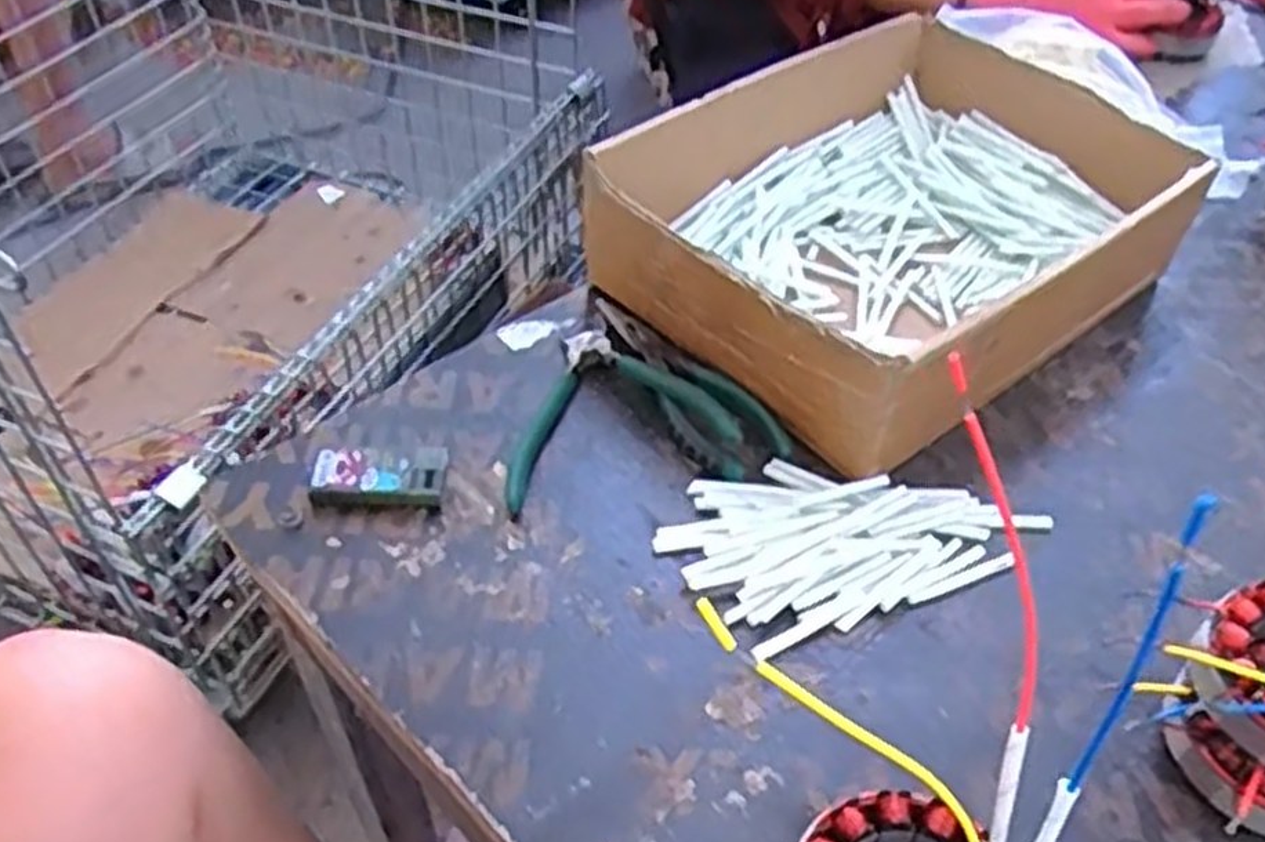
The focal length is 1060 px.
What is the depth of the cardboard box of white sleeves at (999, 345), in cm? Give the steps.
Edges: (582, 243), (1211, 164)
Real span ~ 40.0 cm
Span in the image = sqrt((1211 - 582)**2 + (243 - 164)**2) = 634 px
Depth = focal length * real span / span in the image = 1060 * 40.0 / 634 = 66.9 cm
